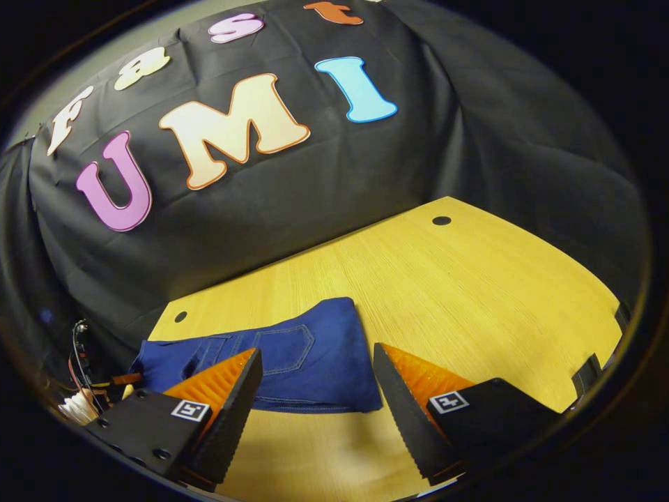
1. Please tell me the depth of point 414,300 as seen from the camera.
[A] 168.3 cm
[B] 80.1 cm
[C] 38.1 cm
[C]
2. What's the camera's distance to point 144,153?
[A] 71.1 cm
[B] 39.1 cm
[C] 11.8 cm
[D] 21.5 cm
[B]
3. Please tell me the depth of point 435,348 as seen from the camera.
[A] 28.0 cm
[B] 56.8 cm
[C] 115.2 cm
[A]
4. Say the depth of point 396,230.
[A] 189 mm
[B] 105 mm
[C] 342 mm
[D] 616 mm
[D]
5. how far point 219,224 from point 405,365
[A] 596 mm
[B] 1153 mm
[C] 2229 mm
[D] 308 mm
[A]
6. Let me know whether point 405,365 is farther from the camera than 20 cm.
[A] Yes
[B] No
[B]
